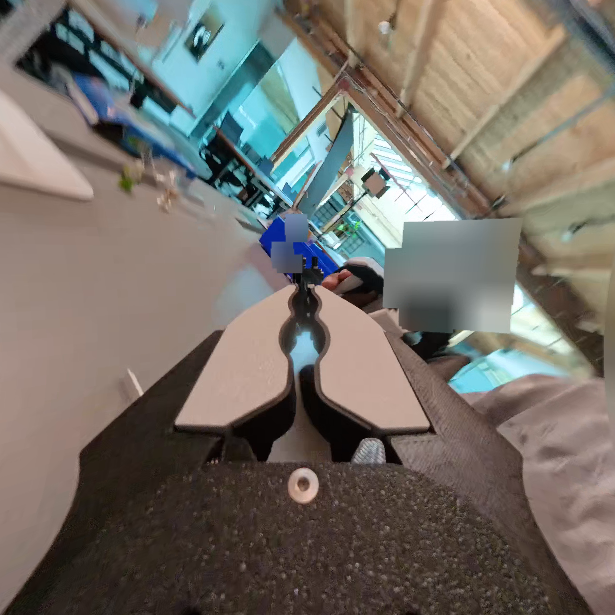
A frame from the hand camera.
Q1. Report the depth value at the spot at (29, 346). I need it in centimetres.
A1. 14.7 centimetres

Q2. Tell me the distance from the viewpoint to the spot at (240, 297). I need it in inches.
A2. 16.4 inches

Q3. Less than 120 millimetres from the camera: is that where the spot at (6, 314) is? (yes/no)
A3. No

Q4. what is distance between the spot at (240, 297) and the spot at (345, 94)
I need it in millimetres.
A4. 6078 millimetres

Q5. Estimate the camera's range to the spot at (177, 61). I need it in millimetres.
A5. 4357 millimetres

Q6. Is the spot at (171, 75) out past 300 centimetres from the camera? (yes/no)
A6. Yes

